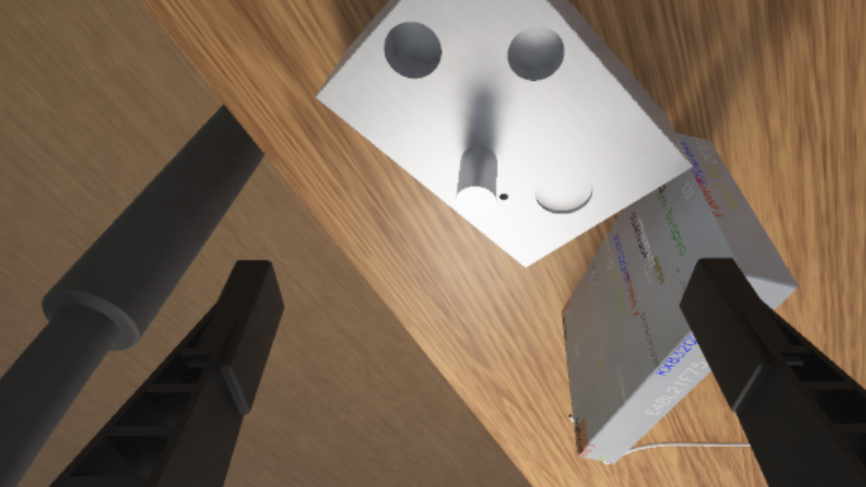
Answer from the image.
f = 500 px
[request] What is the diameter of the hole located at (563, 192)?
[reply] 3.2 centimetres
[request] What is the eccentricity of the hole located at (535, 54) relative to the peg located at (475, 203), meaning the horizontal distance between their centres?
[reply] 6.6 centimetres
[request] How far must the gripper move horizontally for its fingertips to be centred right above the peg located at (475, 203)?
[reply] 5.8 centimetres
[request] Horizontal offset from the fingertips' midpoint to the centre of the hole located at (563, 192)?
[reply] 8.7 centimetres
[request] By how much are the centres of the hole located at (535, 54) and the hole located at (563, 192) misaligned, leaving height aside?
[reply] 8.2 centimetres
